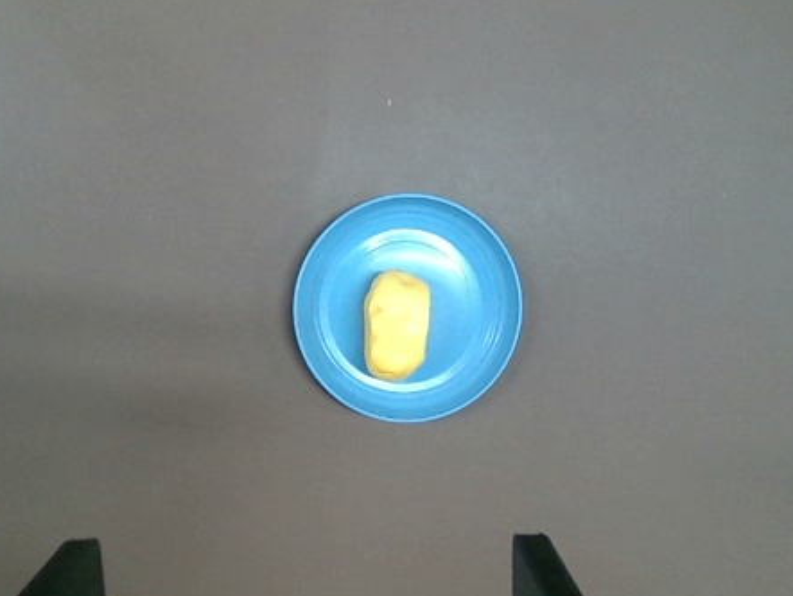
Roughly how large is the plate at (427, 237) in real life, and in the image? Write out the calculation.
Real span ≈ 19.8 cm
Opposite edges: (293, 307), (521, 307)
Apparent span = 521 - 293 = 228 px
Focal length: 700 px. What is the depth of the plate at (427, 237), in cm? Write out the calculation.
Distance = focal length * real span / apparent span = 700 * 19.8 / 228 = 60.8 cm
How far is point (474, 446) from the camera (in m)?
0.632
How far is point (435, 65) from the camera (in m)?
0.600
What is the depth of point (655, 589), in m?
0.652
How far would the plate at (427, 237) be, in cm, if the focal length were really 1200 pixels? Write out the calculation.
Distance = focal length * real span / apparent span = 1200 * 19.8 / 228 = 104.2 cm
